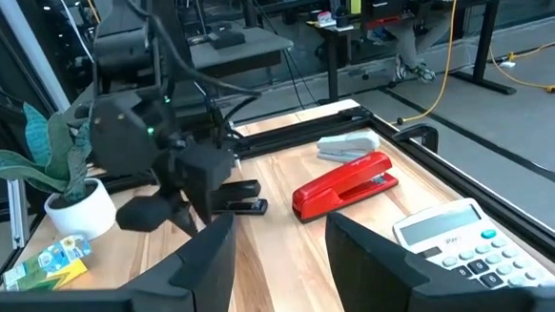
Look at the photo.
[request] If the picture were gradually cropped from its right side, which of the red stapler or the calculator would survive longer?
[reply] The red stapler.
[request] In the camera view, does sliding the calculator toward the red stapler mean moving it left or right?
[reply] Left.
